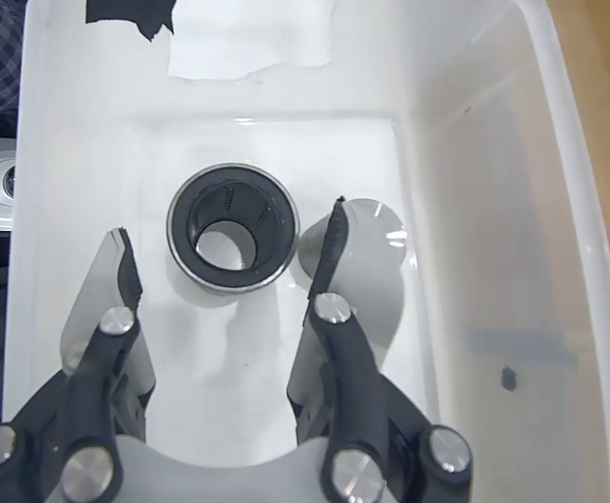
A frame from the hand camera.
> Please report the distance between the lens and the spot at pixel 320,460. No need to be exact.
6 cm
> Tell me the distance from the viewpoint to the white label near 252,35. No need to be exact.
15 cm
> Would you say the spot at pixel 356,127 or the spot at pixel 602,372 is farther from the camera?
the spot at pixel 356,127
